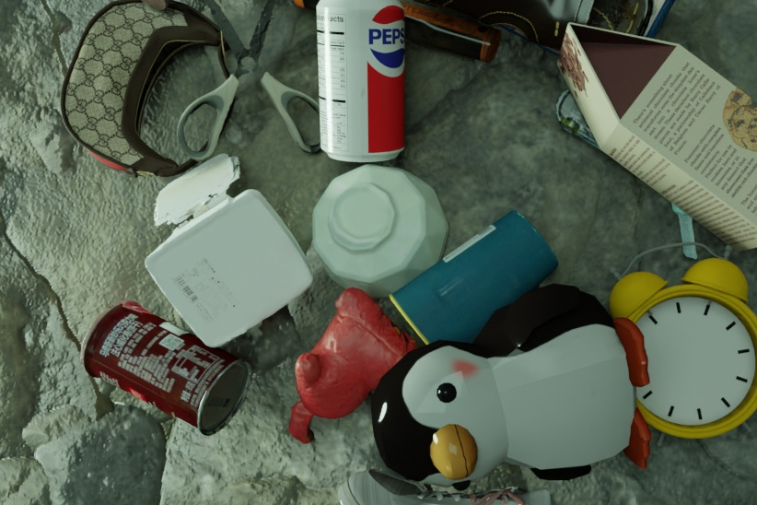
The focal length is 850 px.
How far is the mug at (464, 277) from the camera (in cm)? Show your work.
Edges: (412, 331), (545, 238)
Real size: about 12.8 cm
Apparent size = sqrt((545 - 412)^2 + (331 - 238)^2) = 162 px
Distance = focal length * real size / apparent size = 850 * 12.8 / 162 = 67.2 cm
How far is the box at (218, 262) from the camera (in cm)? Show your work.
Edges: (168, 183), (266, 319)
Real size: about 14.4 cm
Apparent size = sqrt((266 - 168)^2 + (319 - 183)^2) = 168 px
Distance = focal length * real size / apparent size = 850 * 14.4 / 168 = 72.9 cm
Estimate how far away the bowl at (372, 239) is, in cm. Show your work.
Edges: (312, 230), (448, 230)
Real size: about 11.3 cm
Apparent size = 448 - 312 = 136 px
Distance = focal length * real size / apparent size = 850 * 11.3 / 136 = 70.6 cm
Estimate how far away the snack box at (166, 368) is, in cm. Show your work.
Edges: (92, 327), (241, 405)
Real size: about 14.1 cm
Apparent size = sqrt((241 - 92)^2 + (405 - 327)^2) = 168 px
Distance = focal length * real size / apparent size = 850 * 14.1 / 168 = 71.3 cm
